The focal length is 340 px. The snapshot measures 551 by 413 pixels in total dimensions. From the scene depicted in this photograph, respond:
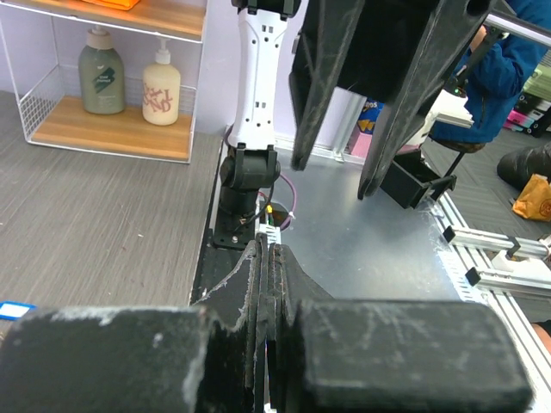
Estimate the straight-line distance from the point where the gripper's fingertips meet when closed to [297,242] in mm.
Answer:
474

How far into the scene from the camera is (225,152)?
0.776 m

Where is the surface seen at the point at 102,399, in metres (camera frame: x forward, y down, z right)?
(0.029, 0.016, -0.015)

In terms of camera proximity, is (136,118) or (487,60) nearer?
(136,118)

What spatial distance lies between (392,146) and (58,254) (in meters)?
0.504

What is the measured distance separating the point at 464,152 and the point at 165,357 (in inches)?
72.89

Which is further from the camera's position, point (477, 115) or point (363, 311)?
point (477, 115)

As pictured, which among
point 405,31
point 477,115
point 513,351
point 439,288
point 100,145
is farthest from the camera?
point 477,115

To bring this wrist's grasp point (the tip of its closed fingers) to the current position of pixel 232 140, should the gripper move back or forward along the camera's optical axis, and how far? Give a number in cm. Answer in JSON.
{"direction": "forward", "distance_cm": 37.1}

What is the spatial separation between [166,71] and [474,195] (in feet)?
8.685

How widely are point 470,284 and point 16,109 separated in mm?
987

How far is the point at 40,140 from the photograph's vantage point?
63.5 cm

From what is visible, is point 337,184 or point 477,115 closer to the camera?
point 337,184

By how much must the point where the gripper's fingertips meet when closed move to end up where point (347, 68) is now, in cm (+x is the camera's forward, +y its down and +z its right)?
(3.1, -9.3, 4.2)

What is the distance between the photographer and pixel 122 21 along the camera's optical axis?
530 millimetres

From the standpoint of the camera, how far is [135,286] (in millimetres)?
472

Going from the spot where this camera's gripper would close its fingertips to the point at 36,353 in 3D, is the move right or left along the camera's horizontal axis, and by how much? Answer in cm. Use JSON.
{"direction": "left", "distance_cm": 1.9}

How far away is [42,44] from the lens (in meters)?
0.688

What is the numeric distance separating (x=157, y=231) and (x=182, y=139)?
0.269 meters

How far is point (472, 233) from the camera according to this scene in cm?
73.4

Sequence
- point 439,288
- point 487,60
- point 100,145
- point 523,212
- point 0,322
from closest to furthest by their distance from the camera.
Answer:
1. point 0,322
2. point 439,288
3. point 100,145
4. point 487,60
5. point 523,212

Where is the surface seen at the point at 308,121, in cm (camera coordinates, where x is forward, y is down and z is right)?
(13.5, -3.5, 1.3)

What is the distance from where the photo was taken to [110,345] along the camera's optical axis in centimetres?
3.1

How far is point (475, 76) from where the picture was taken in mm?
1296

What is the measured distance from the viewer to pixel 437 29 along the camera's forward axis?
0.427 feet

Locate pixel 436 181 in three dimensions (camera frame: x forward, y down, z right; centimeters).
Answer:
(75.7, -5.9, 36.0)

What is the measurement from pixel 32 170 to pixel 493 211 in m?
2.856
